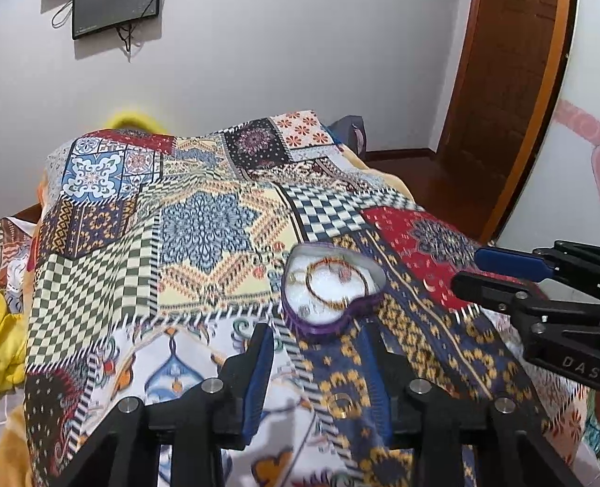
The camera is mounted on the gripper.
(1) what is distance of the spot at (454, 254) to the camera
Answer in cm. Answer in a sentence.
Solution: The z-distance from the camera to the spot at (454, 254) is 32.6 centimetres.
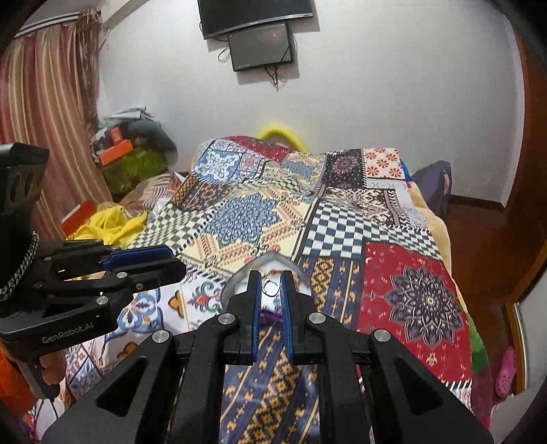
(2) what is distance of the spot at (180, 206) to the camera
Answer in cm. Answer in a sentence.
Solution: The z-distance from the camera to the spot at (180, 206) is 53.6 centimetres.
